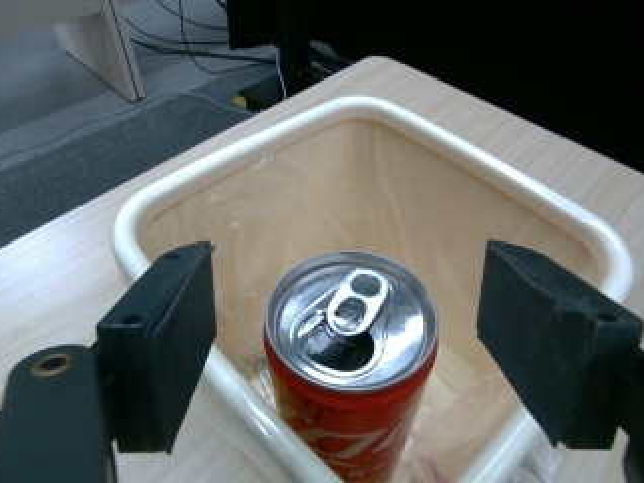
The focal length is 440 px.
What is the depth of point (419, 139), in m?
0.22
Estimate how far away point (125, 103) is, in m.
1.58
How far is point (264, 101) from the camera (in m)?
1.57
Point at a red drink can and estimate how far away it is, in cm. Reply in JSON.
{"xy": [349, 337], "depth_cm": 13.3}
